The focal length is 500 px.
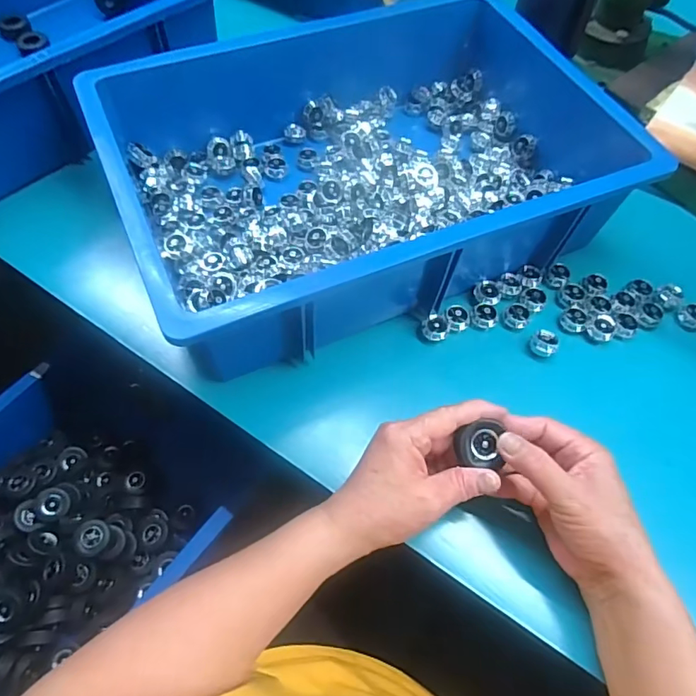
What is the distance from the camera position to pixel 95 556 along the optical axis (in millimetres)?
533

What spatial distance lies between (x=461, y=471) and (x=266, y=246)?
269 millimetres

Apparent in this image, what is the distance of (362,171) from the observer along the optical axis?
0.538 metres

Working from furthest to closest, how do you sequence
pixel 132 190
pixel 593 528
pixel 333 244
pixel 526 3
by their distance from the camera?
pixel 526 3, pixel 333 244, pixel 132 190, pixel 593 528

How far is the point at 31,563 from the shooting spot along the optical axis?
1.751 feet

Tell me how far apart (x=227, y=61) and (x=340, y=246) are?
256 millimetres

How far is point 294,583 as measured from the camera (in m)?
0.310

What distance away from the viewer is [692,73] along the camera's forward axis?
1.915 ft

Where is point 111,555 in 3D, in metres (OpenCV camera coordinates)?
(-0.260, 0.228, 0.539)

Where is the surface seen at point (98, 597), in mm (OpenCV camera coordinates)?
(-272, 272, 531)

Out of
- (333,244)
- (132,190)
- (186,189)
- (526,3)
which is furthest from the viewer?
(526,3)

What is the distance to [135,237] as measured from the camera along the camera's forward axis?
36.3 cm

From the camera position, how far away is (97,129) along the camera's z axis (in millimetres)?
425

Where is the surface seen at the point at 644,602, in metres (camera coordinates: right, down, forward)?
(0.179, 0.154, 0.298)

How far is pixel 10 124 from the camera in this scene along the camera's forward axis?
0.487m

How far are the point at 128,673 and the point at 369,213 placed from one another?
1.294ft

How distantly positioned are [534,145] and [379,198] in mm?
202

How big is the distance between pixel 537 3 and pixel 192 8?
1.248ft

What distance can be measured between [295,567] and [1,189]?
1.599 ft

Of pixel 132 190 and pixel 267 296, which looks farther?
pixel 132 190

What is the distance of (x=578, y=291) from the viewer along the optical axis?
490 millimetres

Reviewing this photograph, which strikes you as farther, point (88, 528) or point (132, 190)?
point (88, 528)

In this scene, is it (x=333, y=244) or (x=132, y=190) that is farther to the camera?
(x=333, y=244)
